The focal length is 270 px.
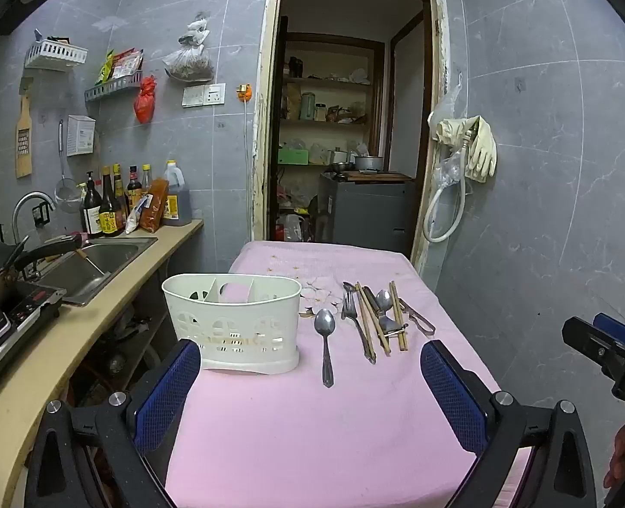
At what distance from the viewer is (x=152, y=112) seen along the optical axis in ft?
2.630

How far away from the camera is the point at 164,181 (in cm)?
83.7

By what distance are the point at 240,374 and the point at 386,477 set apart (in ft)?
0.790

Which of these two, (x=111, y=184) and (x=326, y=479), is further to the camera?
(x=111, y=184)

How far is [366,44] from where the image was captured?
1.707 m

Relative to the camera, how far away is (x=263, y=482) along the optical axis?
19.7cm

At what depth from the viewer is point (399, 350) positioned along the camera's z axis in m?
0.410

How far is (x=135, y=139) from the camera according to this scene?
0.843 metres

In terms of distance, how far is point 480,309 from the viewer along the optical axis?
32.48 inches

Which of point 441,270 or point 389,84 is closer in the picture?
point 441,270

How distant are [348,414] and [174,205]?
892mm

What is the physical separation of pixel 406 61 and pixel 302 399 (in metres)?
2.025

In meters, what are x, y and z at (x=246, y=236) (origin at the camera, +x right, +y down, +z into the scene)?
(-0.266, -0.071, 1.053)

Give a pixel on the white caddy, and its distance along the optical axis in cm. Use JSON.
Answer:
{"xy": [233, 323], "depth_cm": 30.8}

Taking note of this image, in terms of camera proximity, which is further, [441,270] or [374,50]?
[374,50]

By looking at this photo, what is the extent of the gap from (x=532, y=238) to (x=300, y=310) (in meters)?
0.698

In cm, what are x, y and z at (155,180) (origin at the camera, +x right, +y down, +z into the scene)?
(-60.1, -28.8, 86.3)

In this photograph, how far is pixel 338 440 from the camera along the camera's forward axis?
0.843 feet

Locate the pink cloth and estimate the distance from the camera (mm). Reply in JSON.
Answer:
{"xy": [315, 440], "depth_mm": 255}
